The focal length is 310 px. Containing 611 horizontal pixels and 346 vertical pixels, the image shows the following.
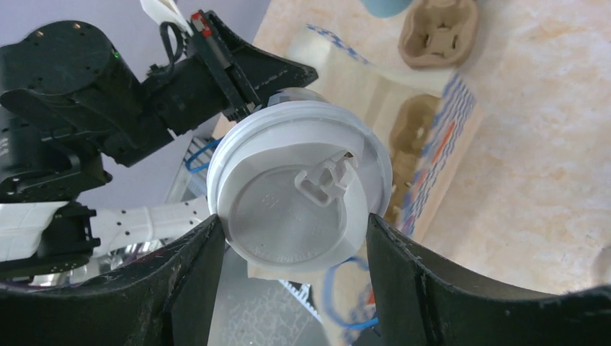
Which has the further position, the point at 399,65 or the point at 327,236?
the point at 399,65

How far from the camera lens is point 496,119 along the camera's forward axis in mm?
475

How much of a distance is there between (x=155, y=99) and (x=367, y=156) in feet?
0.678

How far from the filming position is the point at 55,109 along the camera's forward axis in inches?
8.16

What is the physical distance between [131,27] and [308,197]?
2.177 feet

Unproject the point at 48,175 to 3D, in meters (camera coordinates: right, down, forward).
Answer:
(-0.207, 0.000, 0.247)

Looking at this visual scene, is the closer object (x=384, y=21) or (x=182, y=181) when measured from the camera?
(x=384, y=21)

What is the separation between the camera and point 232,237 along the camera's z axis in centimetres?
14.1

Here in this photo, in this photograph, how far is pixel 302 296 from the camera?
63.4cm

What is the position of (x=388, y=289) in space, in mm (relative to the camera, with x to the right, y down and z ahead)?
(28, 38, 104)

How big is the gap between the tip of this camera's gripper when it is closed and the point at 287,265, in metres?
0.024

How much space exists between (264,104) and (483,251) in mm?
402

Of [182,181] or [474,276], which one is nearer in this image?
[474,276]

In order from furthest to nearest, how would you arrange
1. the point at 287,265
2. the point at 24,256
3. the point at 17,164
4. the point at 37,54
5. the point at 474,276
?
1. the point at 24,256
2. the point at 17,164
3. the point at 37,54
4. the point at 287,265
5. the point at 474,276

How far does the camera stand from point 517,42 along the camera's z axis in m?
0.466

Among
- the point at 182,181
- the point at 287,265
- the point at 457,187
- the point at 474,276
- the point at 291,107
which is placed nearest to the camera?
the point at 474,276

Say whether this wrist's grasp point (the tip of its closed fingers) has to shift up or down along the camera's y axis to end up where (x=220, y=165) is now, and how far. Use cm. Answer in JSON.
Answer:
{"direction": "up", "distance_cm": 2.5}

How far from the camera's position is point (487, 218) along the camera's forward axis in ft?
1.556

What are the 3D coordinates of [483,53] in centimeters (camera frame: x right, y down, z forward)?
(28.3, -19.3, 49.1)

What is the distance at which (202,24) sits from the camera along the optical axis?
10.15 inches

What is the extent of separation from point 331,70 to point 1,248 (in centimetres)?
41.1

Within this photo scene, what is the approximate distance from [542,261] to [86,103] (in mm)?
558

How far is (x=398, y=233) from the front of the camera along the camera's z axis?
0.372 feet

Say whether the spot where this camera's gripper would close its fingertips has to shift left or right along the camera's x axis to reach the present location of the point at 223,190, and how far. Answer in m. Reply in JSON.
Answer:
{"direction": "left", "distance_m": 0.030}

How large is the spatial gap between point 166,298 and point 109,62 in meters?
0.188

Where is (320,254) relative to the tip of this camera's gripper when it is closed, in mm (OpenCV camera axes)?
(11, 18, 2)

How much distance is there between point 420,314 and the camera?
0.077 metres
